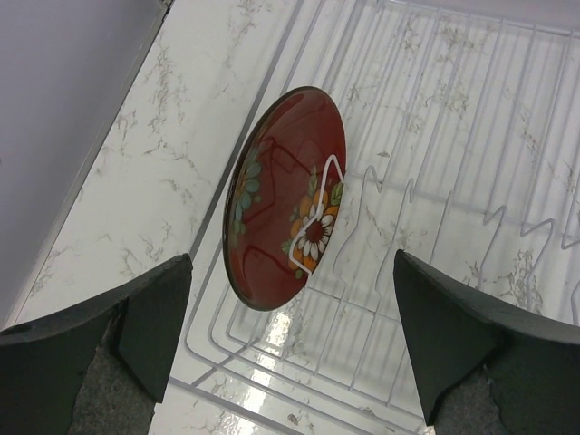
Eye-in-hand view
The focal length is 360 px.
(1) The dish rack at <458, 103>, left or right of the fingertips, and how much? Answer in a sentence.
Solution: For the fingers to line up with the dish rack at <458, 103>, the hand should shift 16.0 centimetres to the right.
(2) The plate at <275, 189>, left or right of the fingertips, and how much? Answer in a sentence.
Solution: For the fingers to line up with the plate at <275, 189>, the hand should shift 1.2 centimetres to the left.
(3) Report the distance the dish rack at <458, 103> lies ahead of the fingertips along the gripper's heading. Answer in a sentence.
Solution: The along-axis distance from the fingertips to the dish rack at <458, 103> works out to 22.3 centimetres.
